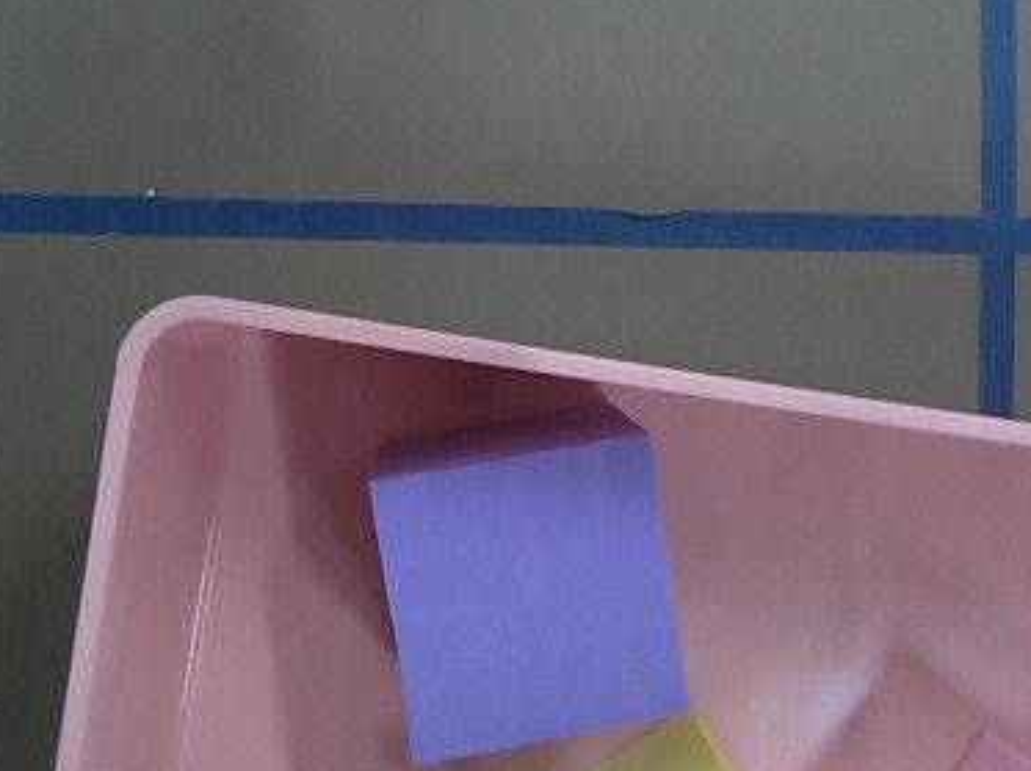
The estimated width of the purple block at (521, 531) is 60 mm.
